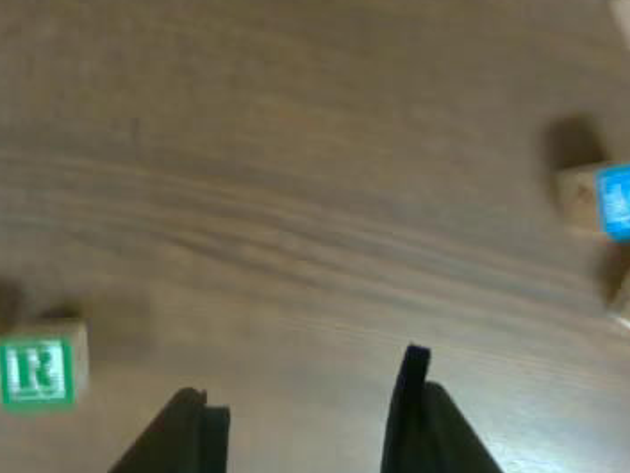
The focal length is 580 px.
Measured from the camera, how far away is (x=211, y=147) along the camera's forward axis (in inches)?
10.44

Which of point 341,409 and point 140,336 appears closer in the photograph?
point 140,336

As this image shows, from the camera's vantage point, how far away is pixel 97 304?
0.264m

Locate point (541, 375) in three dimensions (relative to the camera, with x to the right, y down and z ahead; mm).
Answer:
(115, 71, 308)

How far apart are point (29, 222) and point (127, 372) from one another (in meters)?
0.083

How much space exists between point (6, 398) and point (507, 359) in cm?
23.6

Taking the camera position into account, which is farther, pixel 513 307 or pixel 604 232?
pixel 513 307

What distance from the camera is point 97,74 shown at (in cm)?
25.2

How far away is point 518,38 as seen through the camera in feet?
0.939

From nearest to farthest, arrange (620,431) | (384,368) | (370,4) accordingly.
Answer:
(370,4) < (384,368) < (620,431)

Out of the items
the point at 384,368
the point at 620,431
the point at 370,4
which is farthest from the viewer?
the point at 620,431

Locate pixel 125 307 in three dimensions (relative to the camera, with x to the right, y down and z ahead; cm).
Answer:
(-8.8, 3.3, 26.6)

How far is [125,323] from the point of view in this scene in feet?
0.876

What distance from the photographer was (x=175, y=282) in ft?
0.883

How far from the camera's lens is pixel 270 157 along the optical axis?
27.1 cm

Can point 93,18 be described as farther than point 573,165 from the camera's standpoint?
No

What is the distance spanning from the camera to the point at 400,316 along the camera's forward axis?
0.291 m

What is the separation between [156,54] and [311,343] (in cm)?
15.5

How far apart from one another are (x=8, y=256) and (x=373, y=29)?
0.200 meters

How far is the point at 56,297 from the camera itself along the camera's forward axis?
0.260m

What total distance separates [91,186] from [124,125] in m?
0.031

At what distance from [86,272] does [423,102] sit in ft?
0.585

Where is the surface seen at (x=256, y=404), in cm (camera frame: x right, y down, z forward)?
(-2.9, 8.1, 28.3)
